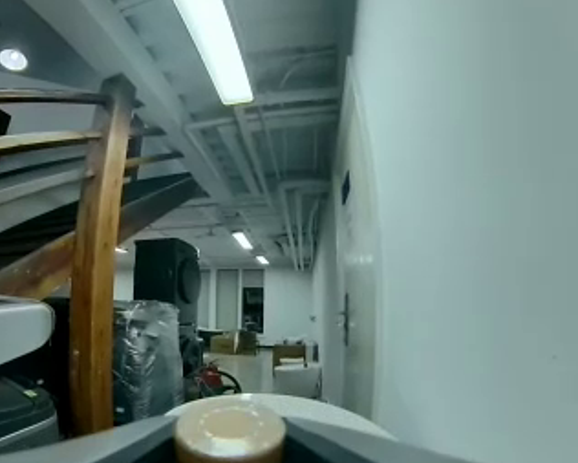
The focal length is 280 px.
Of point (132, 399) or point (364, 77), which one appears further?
point (132, 399)

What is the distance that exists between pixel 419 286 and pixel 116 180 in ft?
4.153

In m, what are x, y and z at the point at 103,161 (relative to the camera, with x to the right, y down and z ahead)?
(-0.805, -0.345, 1.060)

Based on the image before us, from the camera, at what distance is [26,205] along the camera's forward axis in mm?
1657

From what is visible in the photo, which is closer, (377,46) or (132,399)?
(377,46)

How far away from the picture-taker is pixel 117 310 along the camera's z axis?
1.276 m

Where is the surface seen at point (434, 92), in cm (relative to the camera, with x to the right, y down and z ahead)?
(28.9, -27.7, 51.9)

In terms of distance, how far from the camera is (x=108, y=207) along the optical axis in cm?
106.1

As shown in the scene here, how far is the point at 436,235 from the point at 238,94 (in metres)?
1.223

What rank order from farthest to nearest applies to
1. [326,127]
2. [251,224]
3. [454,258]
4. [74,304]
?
[251,224] > [326,127] > [74,304] > [454,258]

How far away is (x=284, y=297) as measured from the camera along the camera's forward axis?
387.8 centimetres

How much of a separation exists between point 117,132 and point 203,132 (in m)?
0.992

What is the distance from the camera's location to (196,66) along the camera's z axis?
4.898 ft

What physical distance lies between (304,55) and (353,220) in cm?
96.2

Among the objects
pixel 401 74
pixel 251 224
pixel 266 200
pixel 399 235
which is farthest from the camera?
pixel 251 224

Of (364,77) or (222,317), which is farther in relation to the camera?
(222,317)

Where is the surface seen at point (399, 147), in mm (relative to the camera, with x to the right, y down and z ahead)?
(298, -229, 743)

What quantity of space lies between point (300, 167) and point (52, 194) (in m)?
2.271

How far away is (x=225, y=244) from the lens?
3.545m

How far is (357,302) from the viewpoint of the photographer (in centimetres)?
135.8

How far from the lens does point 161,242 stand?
7.347ft

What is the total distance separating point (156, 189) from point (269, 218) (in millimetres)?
1612

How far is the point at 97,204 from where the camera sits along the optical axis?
1006mm
